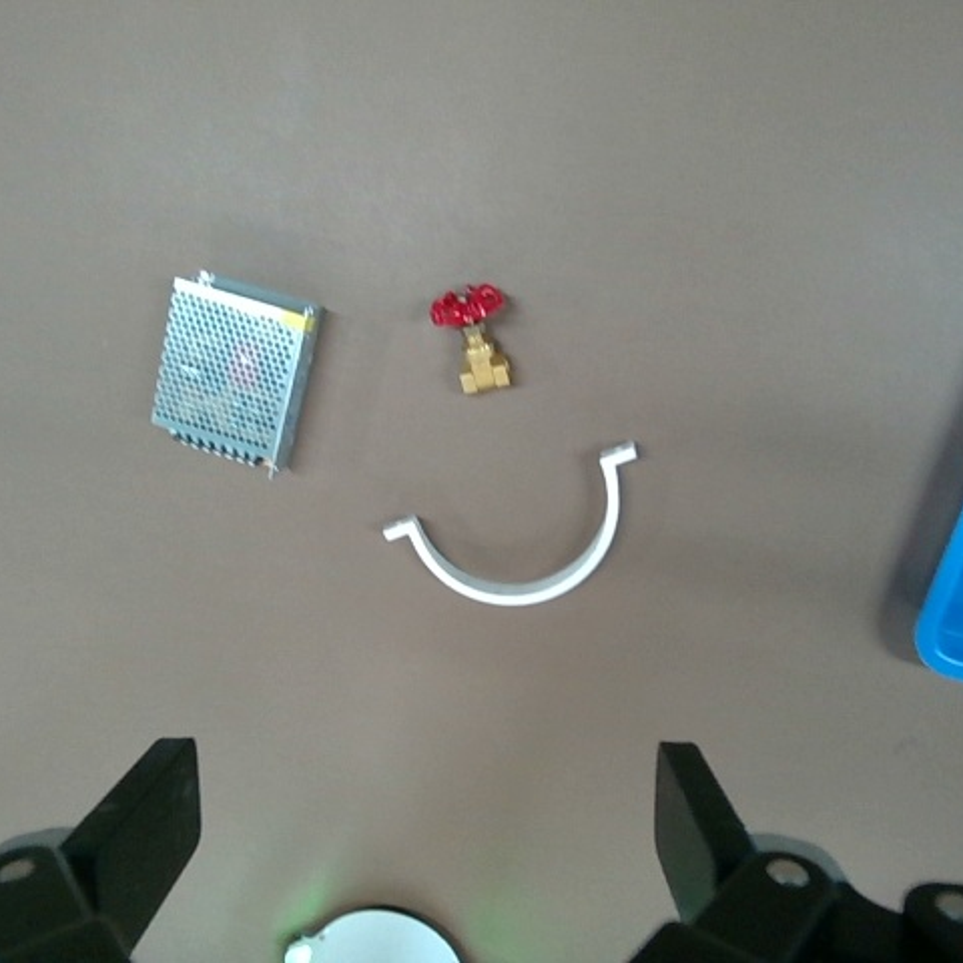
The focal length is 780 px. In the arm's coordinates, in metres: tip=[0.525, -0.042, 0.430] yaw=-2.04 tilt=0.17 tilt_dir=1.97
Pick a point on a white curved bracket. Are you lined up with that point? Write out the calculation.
White curved bracket: pixel (494, 592)
Spot straight below the gripper: (524, 448)
Offset right in the picture ≈ -0.024 m
Offset up in the picture ≈ -0.111 m
Picture right, in the arm's axes = (cos(yaw), sin(yaw)) = (cos(-2.04), sin(-2.04)) = (-0.452, -0.892)
Picture up, in the arm's axes = (-sin(yaw), cos(yaw)) = (0.892, -0.452)
Move = offset right × picture right + offset up × picture up = -0.024 × (-0.452, -0.892) + (-0.111) × (0.892, -0.452) = (-0.088, 0.072) m
Goal = tip + move = (0.525, -0.042) + (-0.088, 0.072) = (0.437, 0.030) m
Length of the move = √((-0.088)² + 0.072²) = 0.114 m
Lined up (within 0.02 m)? 0.114 ≥ 0.02, so no
